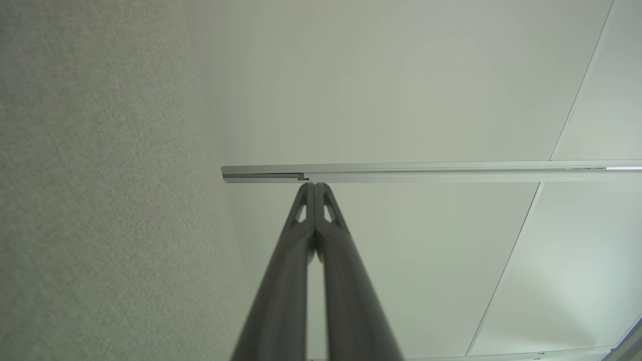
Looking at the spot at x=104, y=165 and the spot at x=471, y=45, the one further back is the spot at x=471, y=45.
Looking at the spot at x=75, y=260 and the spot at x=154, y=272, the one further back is the spot at x=154, y=272.
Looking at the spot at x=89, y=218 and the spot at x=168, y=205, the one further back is the spot at x=168, y=205.
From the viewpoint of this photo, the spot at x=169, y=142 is 246 mm away.
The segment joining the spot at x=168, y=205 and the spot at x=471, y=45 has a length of 611 mm.
